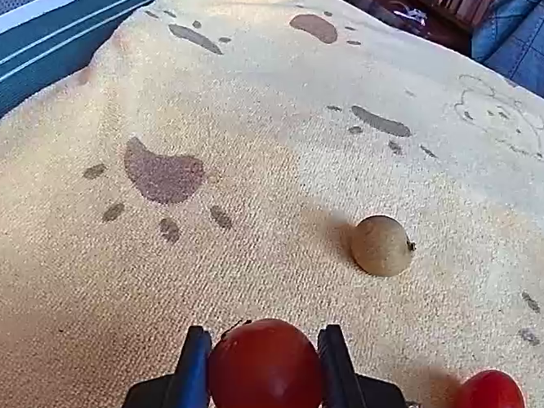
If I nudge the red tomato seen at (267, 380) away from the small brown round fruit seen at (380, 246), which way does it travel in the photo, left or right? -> left
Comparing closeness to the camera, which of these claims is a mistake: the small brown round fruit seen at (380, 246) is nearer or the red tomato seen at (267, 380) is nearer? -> the small brown round fruit is nearer
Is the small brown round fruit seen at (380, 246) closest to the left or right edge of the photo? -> right
